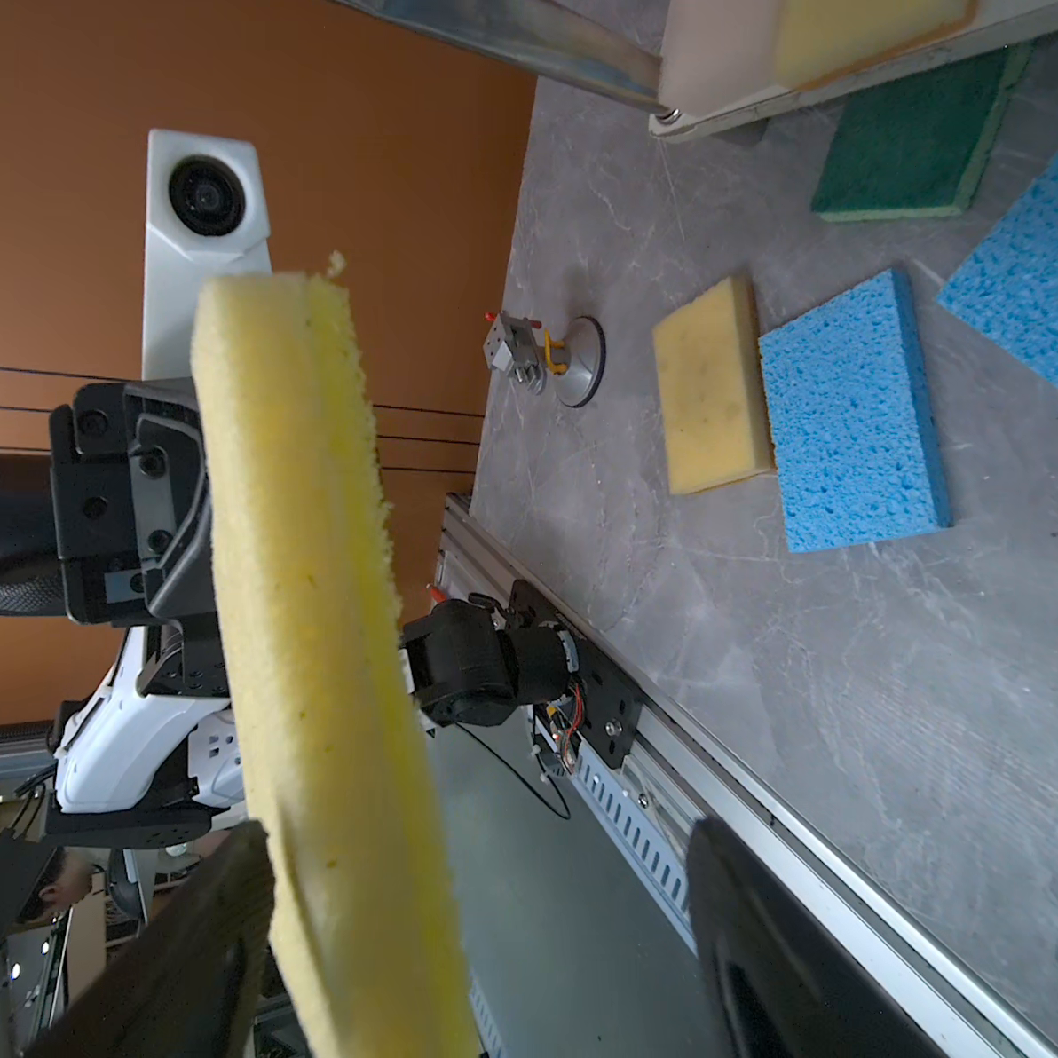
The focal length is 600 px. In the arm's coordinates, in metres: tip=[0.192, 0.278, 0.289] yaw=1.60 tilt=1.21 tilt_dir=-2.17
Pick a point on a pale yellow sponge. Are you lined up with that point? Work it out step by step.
Pale yellow sponge: at (328, 730)
Going straight down, the gripper lands at: (470, 850)
Offset right in the picture ≈ 0.005 m (measured parallel to the ground, though from here the point appears left of the landing spot)
Offset up in the picture ≈ 0.020 m
Picture right, in the arm's axes = (cos(yaw), sin(yaw)) = (cos(1.60), sin(1.60)) = (-0.029, 1.000)
Picture up, in the arm's axes = (-sin(yaw), cos(yaw)) = (-1.000, -0.029)
Move = offset right × picture right + offset up × picture up = 0.005 × (-0.029, 1.000) + 0.020 × (-1.000, -0.029) = (-0.020, 0.004) m
New position = tip + move = (0.192, 0.278) + (-0.020, 0.004) = (0.172, 0.282) m
Distance to move = √((-0.020)² + 0.004²) = 0.02040 m
Lined up (within 0.02 m)? 0.02040 ≥ 0.02, so no
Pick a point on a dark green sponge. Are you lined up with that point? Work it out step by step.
Dark green sponge: at (914, 138)
Going straight down, the gripper lands at: (470, 850)
Offset right in the picture ≈ -0.051 m (measured parallel to the ground, though from here the point appears right of the landing spot)
Offset up in the picture ≈ 0.228 m
Picture right, in the arm's axes = (cos(yaw), sin(yaw)) = (cos(1.60), sin(1.60)) = (-0.029, 1.000)
Picture up, in the arm's axes = (-sin(yaw), cos(yaw)) = (-1.000, -0.029)
Move = offset right × picture right + offset up × picture up = -0.051 × (-0.029, 1.000) + 0.228 × (-1.000, -0.029) = (-0.227, -0.058) m
New position = tip + move = (0.192, 0.278) + (-0.227, -0.058) = (-0.035, 0.220) m
Distance to move = √((-0.227)² + (-0.058)²) = 0.234 m
Lined up (within 0.02 m)? 0.234 ≥ 0.02, so no
